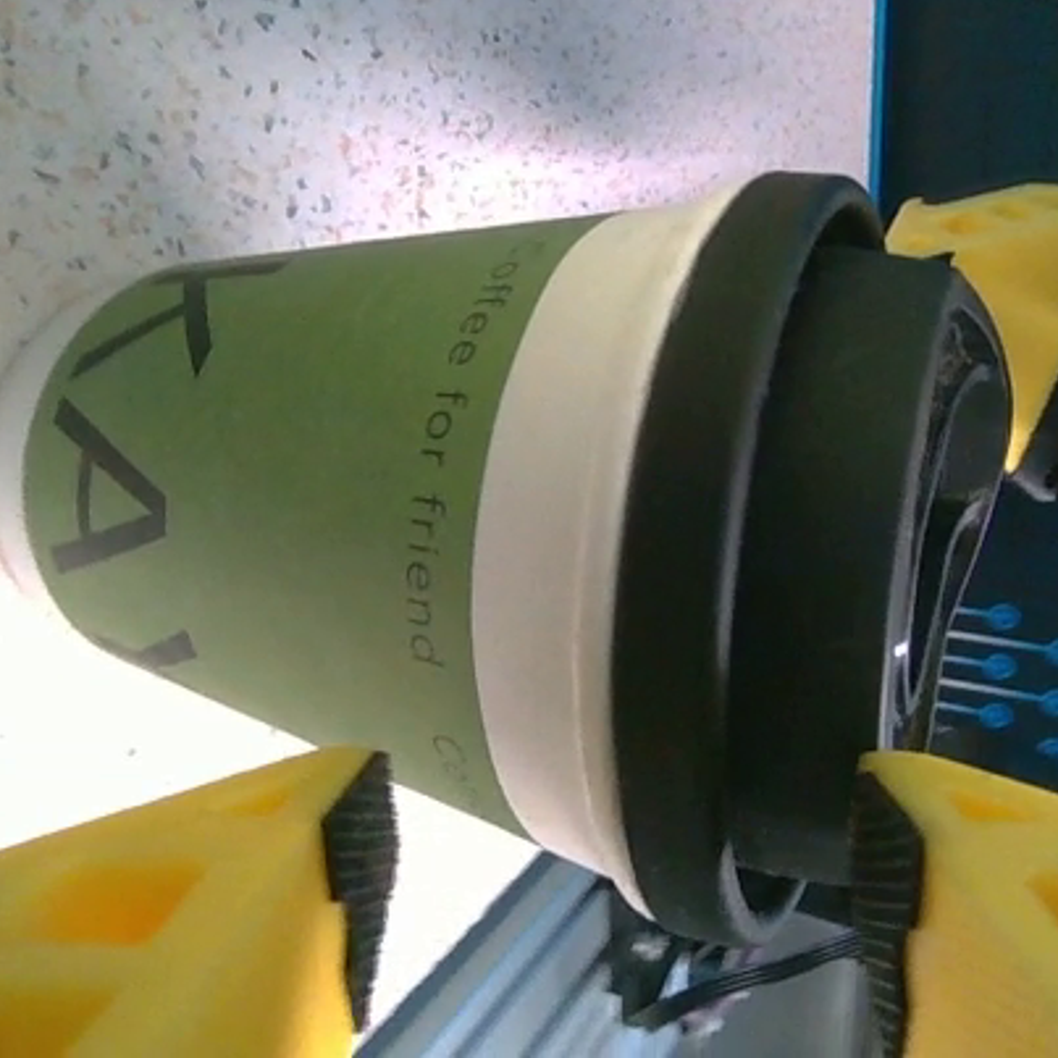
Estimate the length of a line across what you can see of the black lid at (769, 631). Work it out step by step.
Real span ≈ 8.0 cm
Opposite edges: (685, 934), (881, 231)
Span in pixels = √((881 - 685)² + (934 - 231)²) = 730 px
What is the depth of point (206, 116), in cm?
17.9
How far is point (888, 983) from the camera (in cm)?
8.4
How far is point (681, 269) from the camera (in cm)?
9.5
